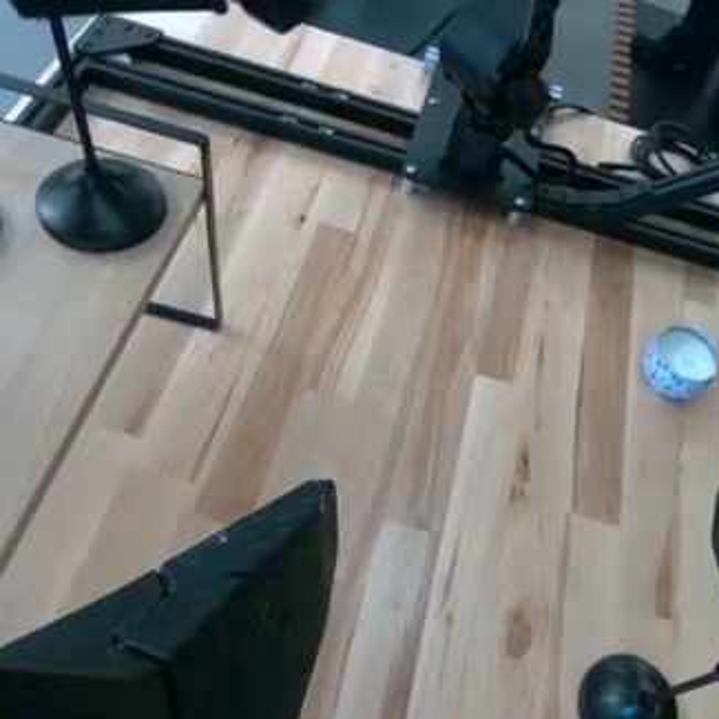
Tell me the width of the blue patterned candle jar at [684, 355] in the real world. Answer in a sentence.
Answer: The width of the blue patterned candle jar at [684, 355] is 6.0 cm.
